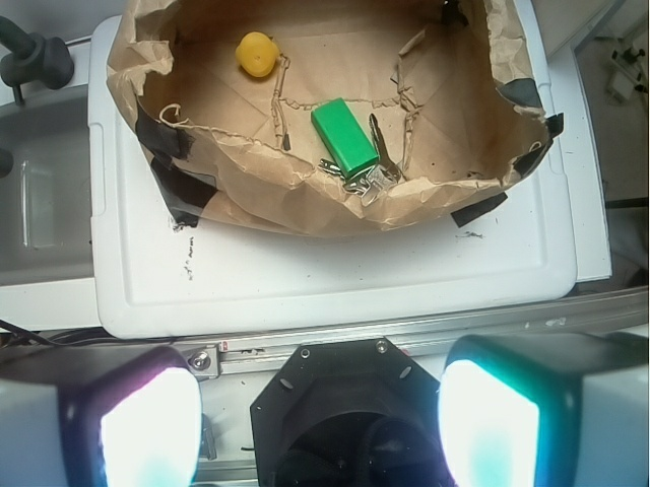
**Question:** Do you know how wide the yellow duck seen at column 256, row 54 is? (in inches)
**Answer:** 1.3 inches

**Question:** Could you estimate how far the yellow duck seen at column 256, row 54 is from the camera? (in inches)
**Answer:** 10.6 inches

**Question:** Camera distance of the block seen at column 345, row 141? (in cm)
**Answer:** 26.7 centimetres

